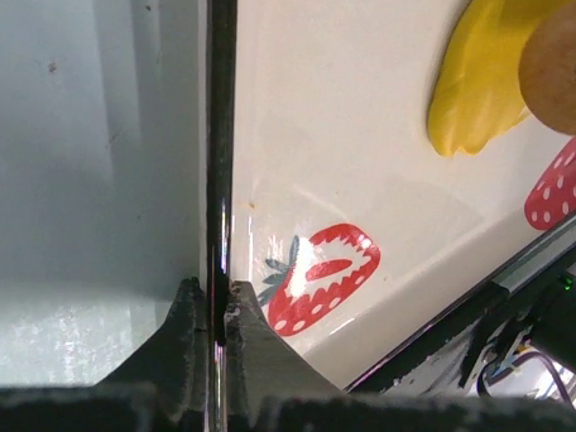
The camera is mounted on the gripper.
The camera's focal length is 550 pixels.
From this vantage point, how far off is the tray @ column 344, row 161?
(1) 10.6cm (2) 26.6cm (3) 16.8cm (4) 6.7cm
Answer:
(3) 16.8cm
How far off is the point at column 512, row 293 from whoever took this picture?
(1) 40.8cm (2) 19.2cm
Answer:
(1) 40.8cm
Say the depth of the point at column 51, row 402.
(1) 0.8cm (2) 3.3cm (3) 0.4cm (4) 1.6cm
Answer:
(2) 3.3cm
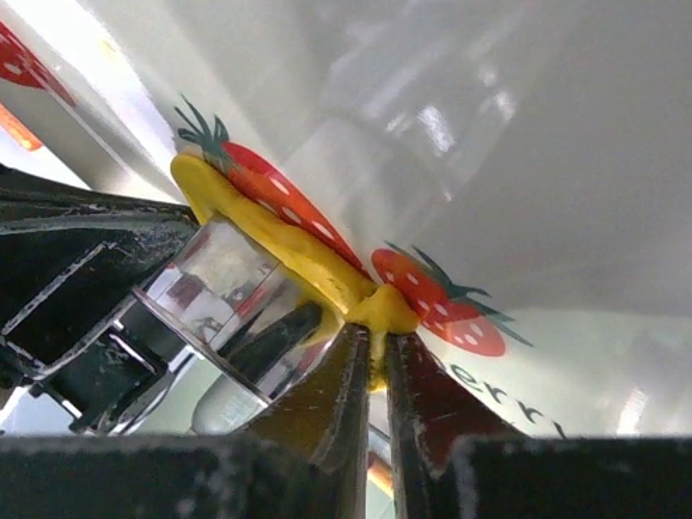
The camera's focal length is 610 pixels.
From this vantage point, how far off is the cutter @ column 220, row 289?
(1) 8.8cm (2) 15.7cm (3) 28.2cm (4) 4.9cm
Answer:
(2) 15.7cm
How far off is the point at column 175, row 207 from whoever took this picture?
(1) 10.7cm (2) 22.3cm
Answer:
(2) 22.3cm
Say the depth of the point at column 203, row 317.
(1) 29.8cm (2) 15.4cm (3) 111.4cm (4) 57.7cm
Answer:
(2) 15.4cm
